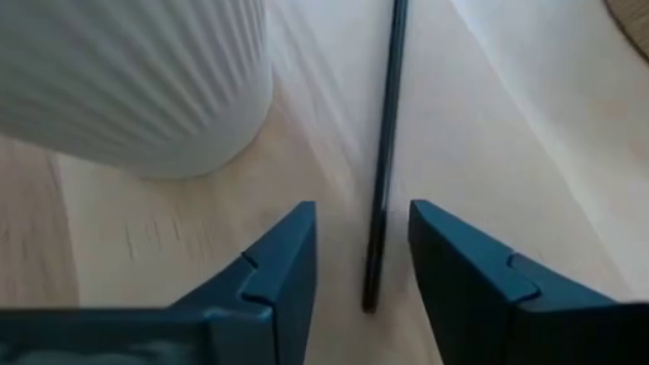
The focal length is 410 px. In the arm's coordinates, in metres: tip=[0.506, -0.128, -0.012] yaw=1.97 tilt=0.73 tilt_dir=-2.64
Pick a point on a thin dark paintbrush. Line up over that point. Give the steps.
Thin dark paintbrush: pixel (389, 107)
Spot straight below the gripper: (370, 215)
Gap right in the image ≈ 0.005 m
Gap up in the image ≈ 0.026 m
Image right, in the arm's axes = (cos(yaw), sin(yaw)) = (cos(1.97), sin(1.97)) = (-0.389, 0.921)
Image up, in the arm's axes = (-sin(yaw), cos(yaw)) = (-0.921, -0.389)
Move = gap right × image right + gap up × image up = 0.005 × (-0.389, 0.921) + 0.026 × (-0.921, -0.389) = (-0.026, -0.006) m
New position = tip + move = (0.506, -0.128) + (-0.026, -0.006) = (0.480, -0.134) m
Distance to move = √((-0.026)² + (-0.006)²) = 0.027 m
Lined up before the move (within 0.02 m)? 0.027 ≥ 0.02, so no
